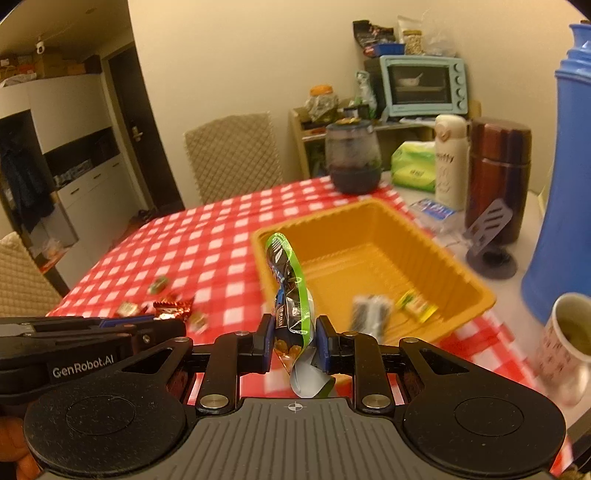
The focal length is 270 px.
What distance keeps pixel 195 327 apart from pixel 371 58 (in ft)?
4.460

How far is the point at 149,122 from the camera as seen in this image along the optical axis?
8.517 ft

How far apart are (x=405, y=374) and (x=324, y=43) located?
5.093 ft

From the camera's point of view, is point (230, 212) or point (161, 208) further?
point (161, 208)

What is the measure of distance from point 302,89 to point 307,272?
3.989ft

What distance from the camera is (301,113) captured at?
123.2cm

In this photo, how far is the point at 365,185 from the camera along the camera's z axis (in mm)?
588

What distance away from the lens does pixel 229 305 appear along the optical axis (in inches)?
15.25

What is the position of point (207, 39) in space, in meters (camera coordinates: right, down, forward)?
(-0.457, -1.130, 1.070)

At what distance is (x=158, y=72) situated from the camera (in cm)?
113.0

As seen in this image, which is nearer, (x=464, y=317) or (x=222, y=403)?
(x=222, y=403)

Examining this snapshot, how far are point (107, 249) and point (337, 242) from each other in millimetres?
2655

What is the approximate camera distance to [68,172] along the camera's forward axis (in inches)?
74.94

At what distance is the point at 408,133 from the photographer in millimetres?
1128

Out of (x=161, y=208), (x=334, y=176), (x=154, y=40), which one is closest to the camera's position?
(x=334, y=176)

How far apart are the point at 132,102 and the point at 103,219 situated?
4.716 ft

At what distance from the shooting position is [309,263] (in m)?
0.430

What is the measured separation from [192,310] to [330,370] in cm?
34.1

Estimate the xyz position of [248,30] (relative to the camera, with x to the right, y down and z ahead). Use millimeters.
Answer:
(-237, -1161, 1067)

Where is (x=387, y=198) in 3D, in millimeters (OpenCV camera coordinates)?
(201, -121, 564)

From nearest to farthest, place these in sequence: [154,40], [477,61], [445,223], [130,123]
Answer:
[445,223] < [477,61] < [154,40] < [130,123]

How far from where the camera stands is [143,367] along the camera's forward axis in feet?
0.235

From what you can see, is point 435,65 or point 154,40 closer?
point 435,65
